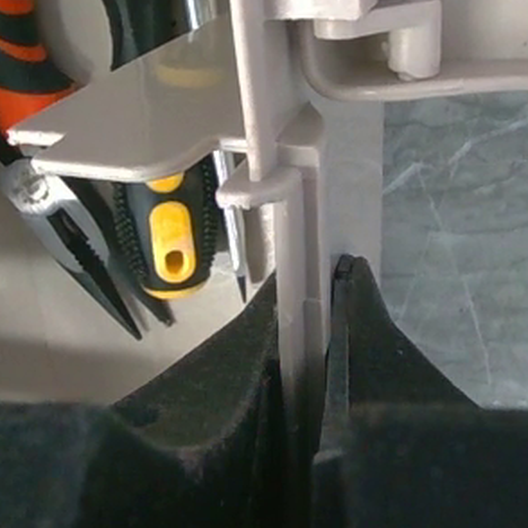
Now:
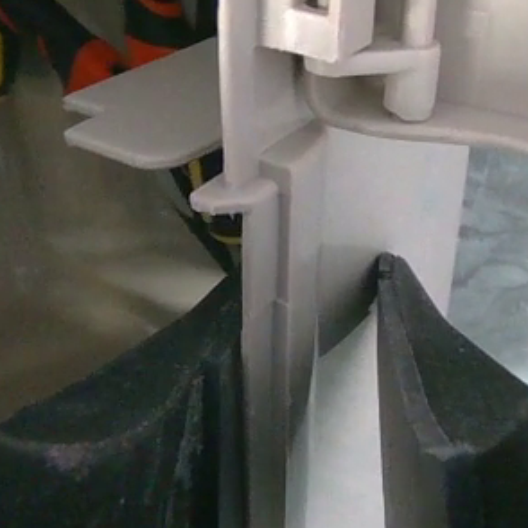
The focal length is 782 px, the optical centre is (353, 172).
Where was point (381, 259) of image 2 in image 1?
moved
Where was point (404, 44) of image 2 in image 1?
moved
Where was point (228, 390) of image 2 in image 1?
on the gripper
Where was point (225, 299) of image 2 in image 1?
on the gripper
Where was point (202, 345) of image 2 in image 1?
on the gripper
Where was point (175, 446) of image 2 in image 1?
on the gripper
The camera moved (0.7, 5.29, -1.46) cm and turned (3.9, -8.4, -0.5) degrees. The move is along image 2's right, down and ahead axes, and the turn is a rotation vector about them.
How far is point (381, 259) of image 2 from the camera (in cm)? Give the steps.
Match in image 1: it moved, so can't triangulate
Depth by eye ≈ 13.7 cm
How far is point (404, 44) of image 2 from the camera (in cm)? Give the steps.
Match in image 1: it moved, so can't triangulate
Depth by eye ≈ 10.1 cm
